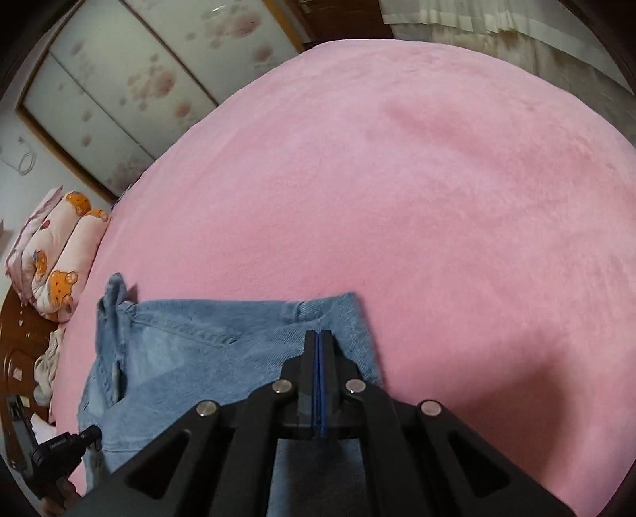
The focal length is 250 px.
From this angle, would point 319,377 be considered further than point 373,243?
No

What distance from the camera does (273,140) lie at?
25.1 cm

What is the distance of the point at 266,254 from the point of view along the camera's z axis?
0.16 m

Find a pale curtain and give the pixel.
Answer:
(476,24)

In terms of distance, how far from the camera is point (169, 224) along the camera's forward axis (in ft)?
0.96

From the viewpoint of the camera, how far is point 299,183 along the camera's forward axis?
0.18m

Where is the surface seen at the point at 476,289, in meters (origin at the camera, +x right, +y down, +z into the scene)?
(0.064, 0.006, 0.086)

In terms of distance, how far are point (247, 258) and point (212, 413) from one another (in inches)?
4.66

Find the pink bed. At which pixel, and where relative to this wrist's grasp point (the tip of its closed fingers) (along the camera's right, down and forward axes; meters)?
(437, 199), offset (0.061, -0.076, -0.015)

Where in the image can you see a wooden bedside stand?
[16, 357]

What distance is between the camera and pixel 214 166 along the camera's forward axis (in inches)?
12.29

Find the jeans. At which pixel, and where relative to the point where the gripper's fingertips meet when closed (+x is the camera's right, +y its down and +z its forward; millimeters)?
(207,357), offset (-75, 19, 13)

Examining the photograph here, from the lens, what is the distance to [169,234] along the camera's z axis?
0.898ft

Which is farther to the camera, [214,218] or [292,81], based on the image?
[292,81]

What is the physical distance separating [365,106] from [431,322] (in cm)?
21.2

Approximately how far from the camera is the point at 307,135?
0.21 meters

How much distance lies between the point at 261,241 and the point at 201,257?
73 mm

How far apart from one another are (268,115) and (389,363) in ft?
1.25

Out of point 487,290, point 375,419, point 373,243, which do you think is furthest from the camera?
point 373,243

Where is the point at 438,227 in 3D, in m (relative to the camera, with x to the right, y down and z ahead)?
(0.057, -0.022, 0.107)

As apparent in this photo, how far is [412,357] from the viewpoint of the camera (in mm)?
87
